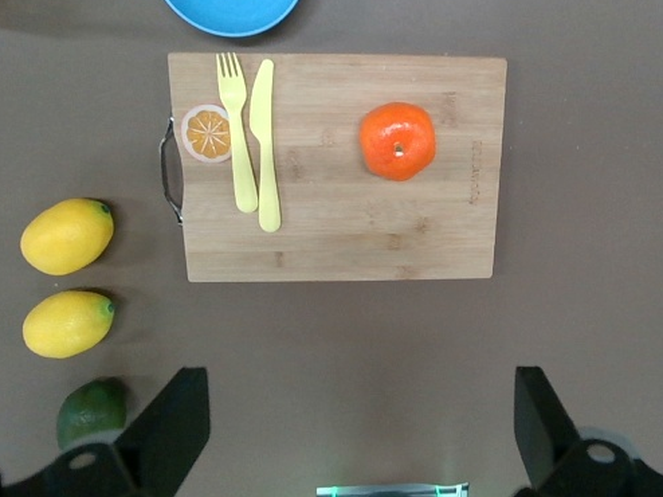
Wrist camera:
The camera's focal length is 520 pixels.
Operator: Would a gripper entering from the right border of the photo reach the lemon at column 67, row 235 sooner than one entering from the left border?
Robot: no
Operator: If this photo were flipped left to right, which half would the lemon at column 67, row 235 appear in, right or left?
Robot: right
Operator: For a loop over y counting up from 0 in top-left-origin pixel coordinates, which is reached first, the lemon at column 67, row 235 or the orange at column 396, row 132?
Robot: the orange
